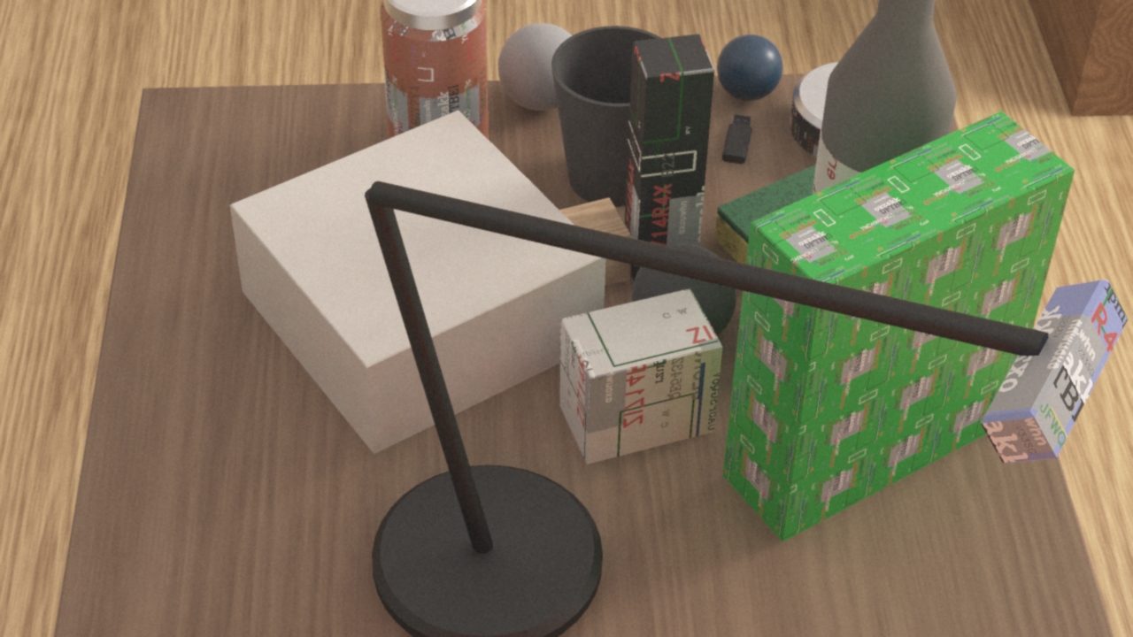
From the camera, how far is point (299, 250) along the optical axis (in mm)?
1194

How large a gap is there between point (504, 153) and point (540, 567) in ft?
1.263

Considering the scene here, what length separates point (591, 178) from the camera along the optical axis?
1.325 metres

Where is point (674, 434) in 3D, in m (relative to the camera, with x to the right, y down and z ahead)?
(0.067, 0.071, 1.186)

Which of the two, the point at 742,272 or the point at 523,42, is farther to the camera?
the point at 523,42

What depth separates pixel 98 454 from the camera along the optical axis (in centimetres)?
117.9

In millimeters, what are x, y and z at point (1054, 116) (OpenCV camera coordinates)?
(646, -268, 2558)

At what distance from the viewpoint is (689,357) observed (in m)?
1.140

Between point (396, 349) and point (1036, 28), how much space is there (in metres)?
1.781

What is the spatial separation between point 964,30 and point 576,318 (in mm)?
1674

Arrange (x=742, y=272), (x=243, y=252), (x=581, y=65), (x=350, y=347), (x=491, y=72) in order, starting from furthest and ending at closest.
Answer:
(x=491, y=72), (x=581, y=65), (x=243, y=252), (x=350, y=347), (x=742, y=272)

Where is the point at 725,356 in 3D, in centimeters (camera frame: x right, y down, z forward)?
(10.2, 2.5, 124.4)

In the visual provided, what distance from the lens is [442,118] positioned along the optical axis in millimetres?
1286

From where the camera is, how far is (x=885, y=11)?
3.583ft

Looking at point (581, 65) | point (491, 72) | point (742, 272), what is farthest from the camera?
point (491, 72)

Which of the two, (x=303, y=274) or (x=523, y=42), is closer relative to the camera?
(x=303, y=274)

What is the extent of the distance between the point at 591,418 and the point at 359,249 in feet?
0.598

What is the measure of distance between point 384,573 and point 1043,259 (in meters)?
0.415

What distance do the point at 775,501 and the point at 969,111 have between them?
1543mm

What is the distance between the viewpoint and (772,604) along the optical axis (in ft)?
3.630

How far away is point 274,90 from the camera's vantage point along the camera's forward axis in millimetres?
1429

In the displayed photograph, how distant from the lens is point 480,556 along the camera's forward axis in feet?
3.627
